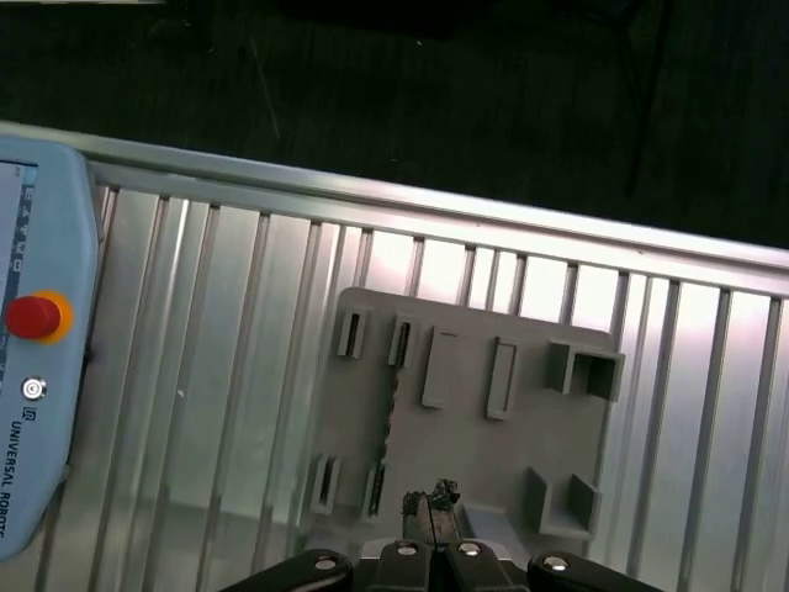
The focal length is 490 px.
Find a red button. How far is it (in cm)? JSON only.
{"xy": [35, 316], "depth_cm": 31.7}
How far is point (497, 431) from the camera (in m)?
0.361
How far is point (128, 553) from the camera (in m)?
0.363
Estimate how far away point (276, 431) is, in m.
0.367
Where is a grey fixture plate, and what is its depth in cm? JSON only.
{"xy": [470, 444], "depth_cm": 36.1}
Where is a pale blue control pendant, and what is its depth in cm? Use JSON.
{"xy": [42, 407], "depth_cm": 33.3}
